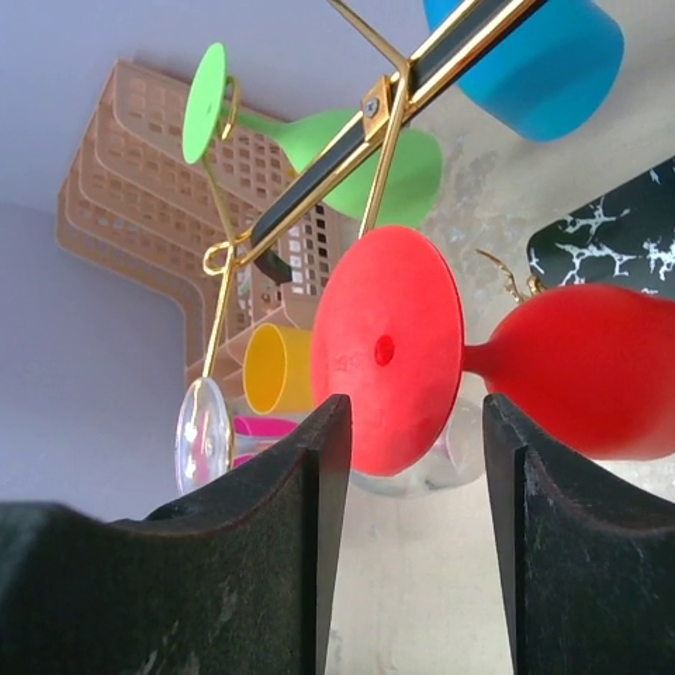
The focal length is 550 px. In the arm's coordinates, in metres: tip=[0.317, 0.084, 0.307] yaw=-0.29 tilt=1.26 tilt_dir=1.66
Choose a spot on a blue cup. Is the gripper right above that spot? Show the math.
Blue cup: pixel (549, 76)
Spot straight below the gripper: (430, 404)
Offset right in the picture ≈ -0.039 m (measured parallel to the ground, though from here the point appears right of the landing spot)
Offset up in the picture ≈ 0.184 m
Picture right, in the arm's axes = (cos(yaw), sin(yaw)) = (cos(-0.29), sin(-0.29)) = (0.958, -0.286)
Picture up, in the arm's axes = (-sin(yaw), cos(yaw)) = (0.286, 0.958)
Move = offset right * picture right + offset up * picture up = -0.039 * (0.958, -0.286) + 0.184 * (0.286, 0.958) = (0.015, 0.187) m
Target = tip + move = (0.317, 0.084) + (0.015, 0.187) = (0.332, 0.271) m
Distance to move = sqrt(0.015^2 + 0.187^2) = 0.188 m
Lined up (within 0.02 m)? 0.188 >= 0.02, so no
